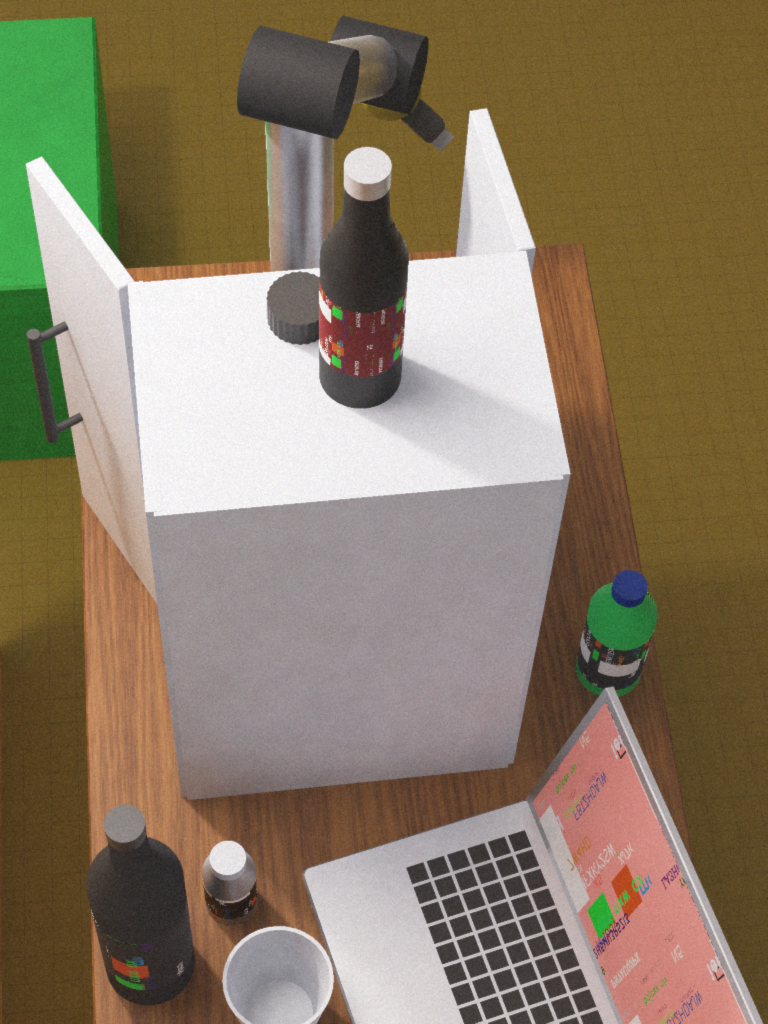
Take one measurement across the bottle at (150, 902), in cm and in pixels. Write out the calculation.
Real size ≈ 7.3 cm
Edges: (91, 911), (186, 898)
Size in the image = √((186 - 91)² + (911 - 898)²) = 96 px
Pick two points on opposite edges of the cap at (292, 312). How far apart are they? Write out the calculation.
Real size ≈ 5.3 cm
Edges: (292, 272), (292, 343)
Size in the image = 343 - 272 = 71 px
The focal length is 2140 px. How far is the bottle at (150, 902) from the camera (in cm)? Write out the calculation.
Depth = focal length × real size / size in the image = 2140 × 7.3 / 96 = 162.7 cm
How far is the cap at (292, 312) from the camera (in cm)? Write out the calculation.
Depth = focal length × real size / size in the image = 2140 × 5.3 / 71 = 159.7 cm
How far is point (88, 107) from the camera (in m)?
2.90
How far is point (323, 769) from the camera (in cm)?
188.2
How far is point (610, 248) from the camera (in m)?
3.31
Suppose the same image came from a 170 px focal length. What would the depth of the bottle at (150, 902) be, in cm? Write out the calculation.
Depth = focal length × real size / size in the image = 170 × 7.3 / 96 = 12.9 cm
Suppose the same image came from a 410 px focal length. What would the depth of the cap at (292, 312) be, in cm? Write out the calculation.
Depth = focal length × real size / size in the image = 410 × 5.3 / 71 = 30.6 cm
